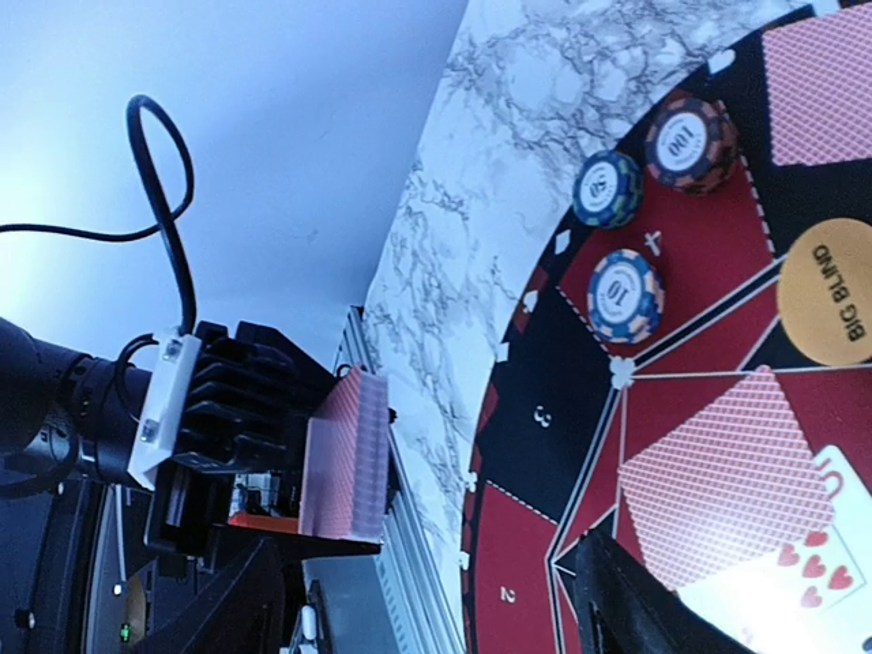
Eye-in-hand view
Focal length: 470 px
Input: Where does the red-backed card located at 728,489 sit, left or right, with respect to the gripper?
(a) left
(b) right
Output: b
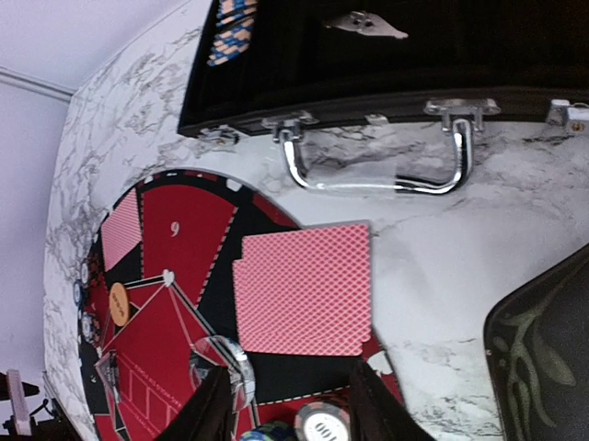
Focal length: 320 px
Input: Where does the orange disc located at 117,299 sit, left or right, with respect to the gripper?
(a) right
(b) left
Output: b
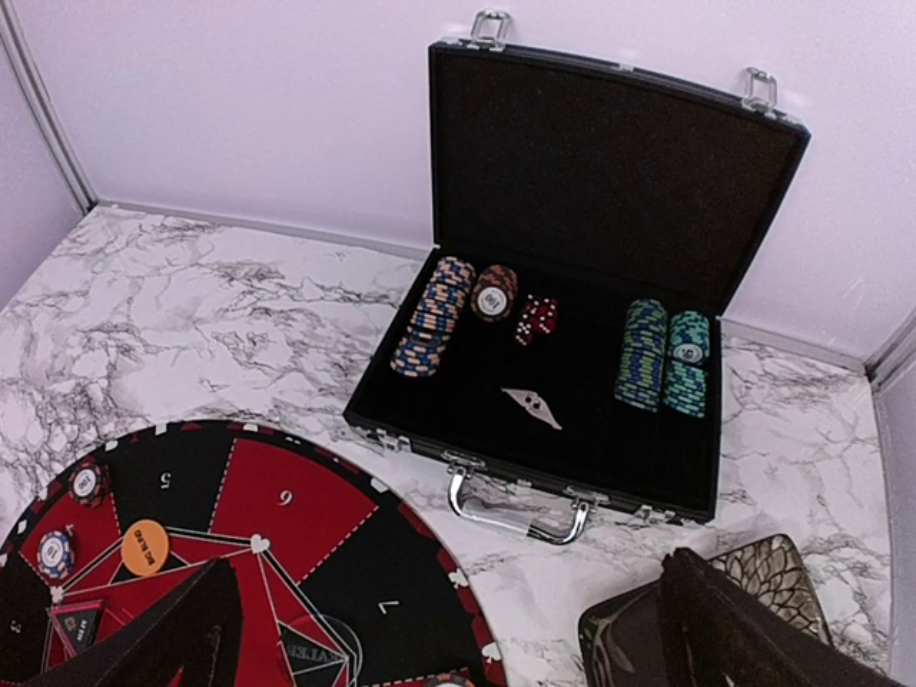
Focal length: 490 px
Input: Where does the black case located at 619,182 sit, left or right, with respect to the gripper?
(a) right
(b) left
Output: a
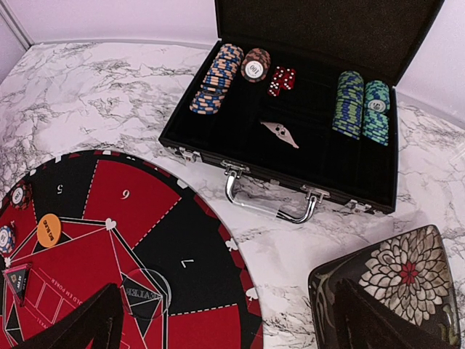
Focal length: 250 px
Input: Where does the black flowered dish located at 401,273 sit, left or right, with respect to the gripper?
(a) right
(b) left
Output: a
